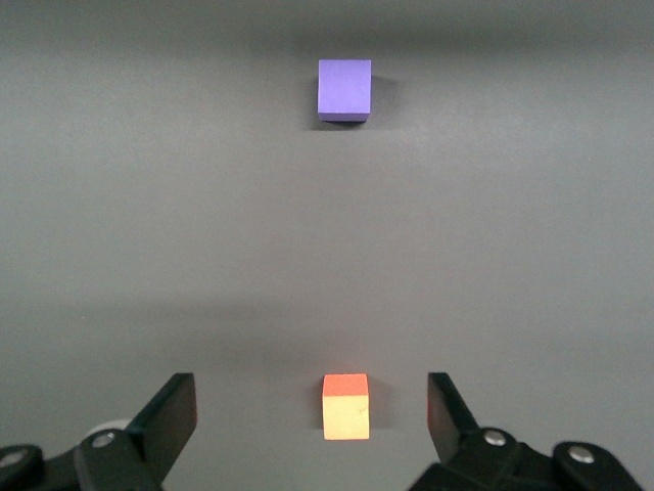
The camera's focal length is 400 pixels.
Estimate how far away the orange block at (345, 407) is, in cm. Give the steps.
Real span ≈ 8.5 cm
Edges: (345, 373), (345, 439)
Apparent span = 439 - 373 = 66 px
Distance = focal length * real span / apparent span = 400 * 8.5 / 66 = 51.5 cm
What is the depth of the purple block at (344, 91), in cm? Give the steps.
Real span ≈ 6.3 cm
Edges: (318, 91), (371, 91)
Apparent span = 371 - 318 = 53 px
Distance = focal length * real span / apparent span = 400 * 6.3 / 53 = 47.5 cm
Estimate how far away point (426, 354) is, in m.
0.567
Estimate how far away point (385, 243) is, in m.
0.545
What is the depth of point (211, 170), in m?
0.538
